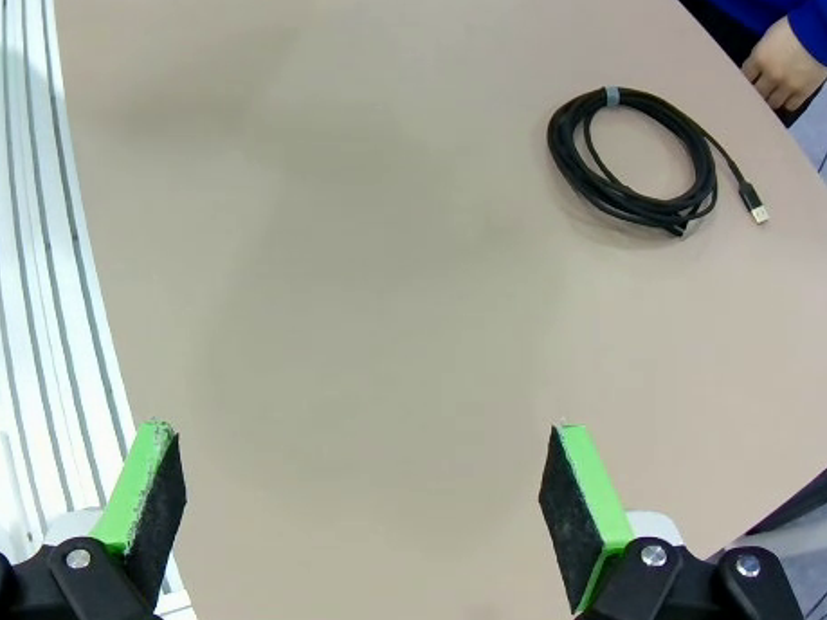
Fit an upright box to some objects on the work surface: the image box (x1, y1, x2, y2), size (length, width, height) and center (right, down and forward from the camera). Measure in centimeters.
- coiled black cable: [548, 87, 768, 236], [17.0, 13.5, 1.7], [19.2, -11.5, 48.5] cm

